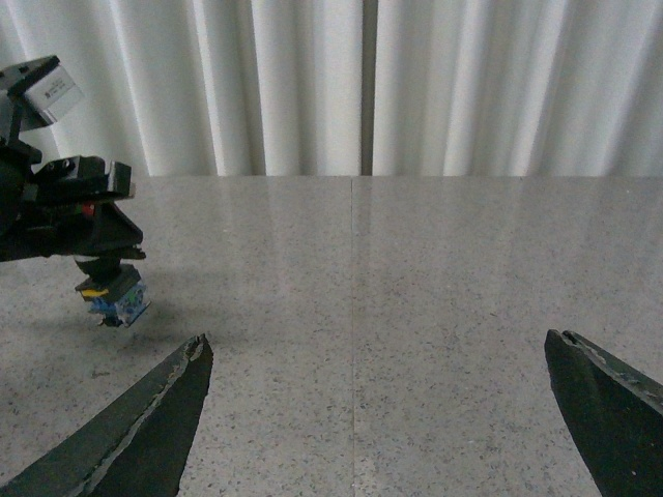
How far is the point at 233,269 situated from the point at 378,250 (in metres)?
0.163

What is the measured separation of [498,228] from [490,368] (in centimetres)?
25.7

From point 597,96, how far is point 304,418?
66.7 cm

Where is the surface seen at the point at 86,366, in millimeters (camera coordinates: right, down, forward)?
(-190, 87, 316)

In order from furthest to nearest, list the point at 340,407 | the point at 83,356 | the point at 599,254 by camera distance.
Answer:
the point at 599,254 → the point at 83,356 → the point at 340,407

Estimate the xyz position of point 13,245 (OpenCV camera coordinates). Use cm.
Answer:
(-20.5, -0.5, 26.3)

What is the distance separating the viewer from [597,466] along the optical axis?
0.274 ft

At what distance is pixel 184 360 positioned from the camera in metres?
0.085

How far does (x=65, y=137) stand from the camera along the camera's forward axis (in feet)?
2.174

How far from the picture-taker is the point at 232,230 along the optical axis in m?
0.515

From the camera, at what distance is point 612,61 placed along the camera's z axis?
61.0cm

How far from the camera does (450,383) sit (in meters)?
0.305

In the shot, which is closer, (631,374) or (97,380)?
(631,374)

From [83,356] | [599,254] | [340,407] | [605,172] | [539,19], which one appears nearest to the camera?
[340,407]

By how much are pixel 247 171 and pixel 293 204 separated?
0.188 m

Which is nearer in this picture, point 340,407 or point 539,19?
point 340,407

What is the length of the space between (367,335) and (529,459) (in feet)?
0.477

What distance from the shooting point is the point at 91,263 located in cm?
30.7

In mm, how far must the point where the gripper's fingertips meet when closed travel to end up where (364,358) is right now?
234

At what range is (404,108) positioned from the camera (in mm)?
649

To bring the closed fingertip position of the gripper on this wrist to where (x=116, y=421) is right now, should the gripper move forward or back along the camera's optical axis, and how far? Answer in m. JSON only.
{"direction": "back", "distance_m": 0.032}

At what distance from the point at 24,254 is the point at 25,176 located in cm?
5.3

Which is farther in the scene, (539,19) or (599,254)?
(539,19)

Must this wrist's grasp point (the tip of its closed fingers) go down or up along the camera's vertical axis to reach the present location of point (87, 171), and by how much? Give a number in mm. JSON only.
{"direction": "up", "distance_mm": 73}

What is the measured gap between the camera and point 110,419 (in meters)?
0.069

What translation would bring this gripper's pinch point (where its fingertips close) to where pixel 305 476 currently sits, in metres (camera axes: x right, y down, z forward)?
(-0.024, 0.110, 0.143)

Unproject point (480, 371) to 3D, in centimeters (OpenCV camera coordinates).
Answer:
(11.4, 9.1, 31.5)
